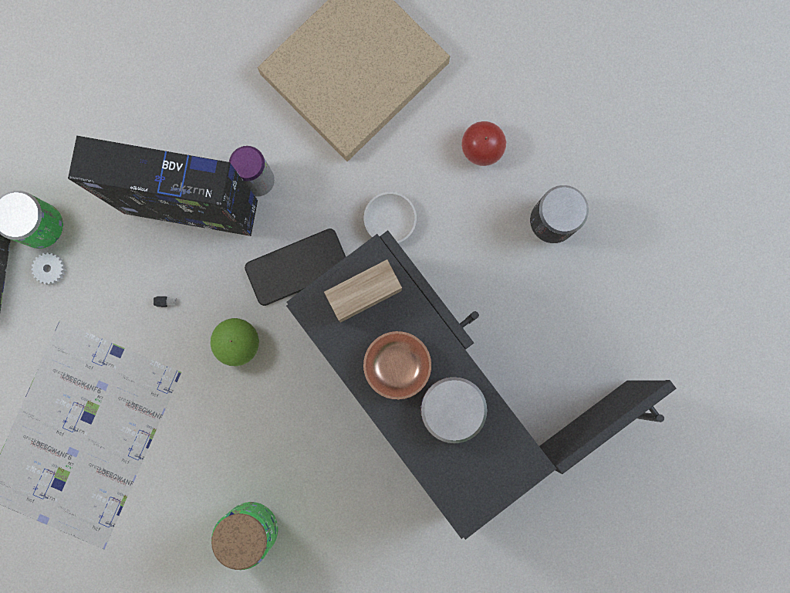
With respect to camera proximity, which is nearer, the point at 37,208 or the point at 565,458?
the point at 565,458

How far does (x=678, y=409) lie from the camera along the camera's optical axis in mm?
1627

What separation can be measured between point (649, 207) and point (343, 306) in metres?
0.59

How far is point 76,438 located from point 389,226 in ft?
1.94

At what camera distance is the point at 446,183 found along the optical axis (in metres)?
1.66

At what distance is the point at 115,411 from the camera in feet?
5.33

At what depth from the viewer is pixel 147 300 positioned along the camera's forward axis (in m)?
1.64

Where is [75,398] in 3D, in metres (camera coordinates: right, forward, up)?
(-0.500, 1.625, -0.159)

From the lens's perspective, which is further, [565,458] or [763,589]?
[763,589]

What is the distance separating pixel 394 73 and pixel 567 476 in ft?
2.25

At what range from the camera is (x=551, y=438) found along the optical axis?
1.60 metres

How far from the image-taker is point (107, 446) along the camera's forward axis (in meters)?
1.62

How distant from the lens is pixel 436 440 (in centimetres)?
136.7

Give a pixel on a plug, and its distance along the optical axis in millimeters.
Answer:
[164, 301], 1626 millimeters

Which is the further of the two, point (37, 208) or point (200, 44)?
point (200, 44)

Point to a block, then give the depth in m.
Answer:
[363, 291], 1.335 m

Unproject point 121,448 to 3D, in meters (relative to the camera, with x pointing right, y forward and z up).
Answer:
(-0.427, 1.619, -0.237)

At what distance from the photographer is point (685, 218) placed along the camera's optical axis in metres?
1.65

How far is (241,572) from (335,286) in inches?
21.24
